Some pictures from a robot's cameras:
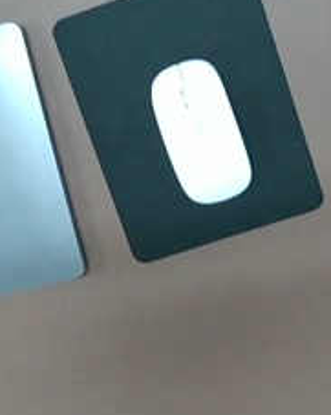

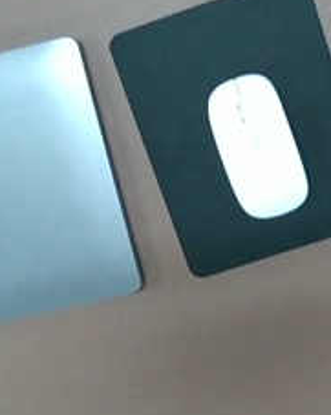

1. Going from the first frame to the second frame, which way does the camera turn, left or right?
Left.
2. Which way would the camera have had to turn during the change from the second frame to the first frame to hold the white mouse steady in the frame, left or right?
Left.
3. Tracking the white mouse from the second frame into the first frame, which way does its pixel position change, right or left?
Left.
